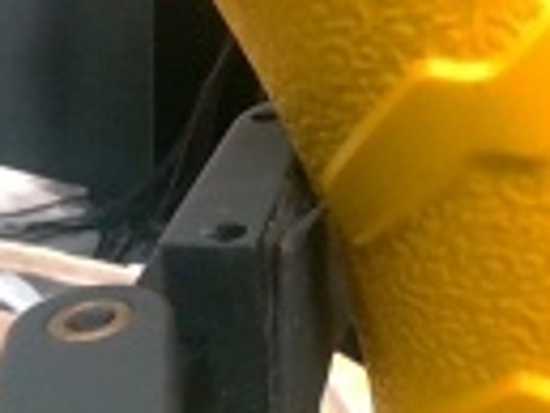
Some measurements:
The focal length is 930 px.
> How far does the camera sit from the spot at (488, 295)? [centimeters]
8 cm.
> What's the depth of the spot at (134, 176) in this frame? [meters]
2.06 m from the camera.
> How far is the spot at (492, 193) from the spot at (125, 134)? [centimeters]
Approximately 198 cm.
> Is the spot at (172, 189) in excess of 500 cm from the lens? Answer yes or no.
No.
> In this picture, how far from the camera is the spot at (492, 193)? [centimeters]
About 8 cm from the camera.
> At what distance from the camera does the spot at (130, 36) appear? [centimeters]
It's 192 cm away.
